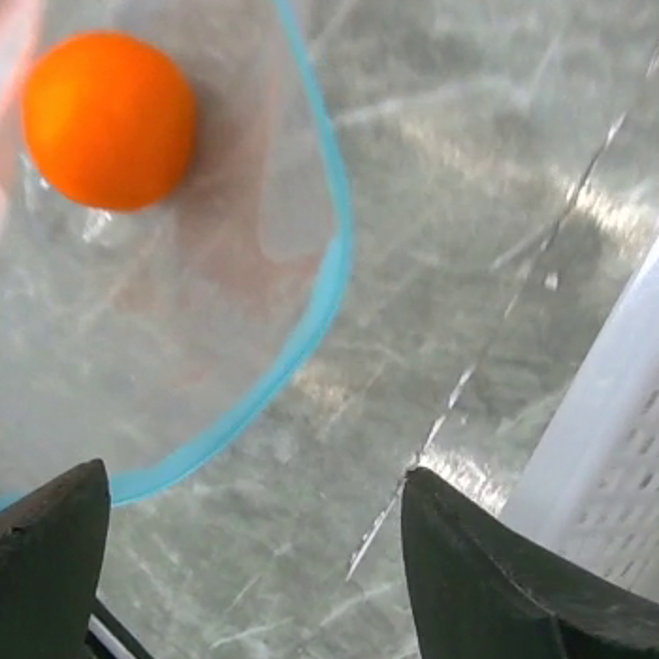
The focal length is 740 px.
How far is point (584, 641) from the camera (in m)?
0.065
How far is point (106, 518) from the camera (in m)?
0.154
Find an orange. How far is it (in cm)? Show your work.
Location: (108, 102)
Endpoints: (103, 208), (114, 33)
Apparent size = √((114 − 103)² + (208 − 33)²) = 175 px
Actual size ≈ 7.5 cm
Depth = focal length × actual size ÷ apparent size = 740 × 7.5 ÷ 175 = 31.7 cm
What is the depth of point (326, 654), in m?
0.324
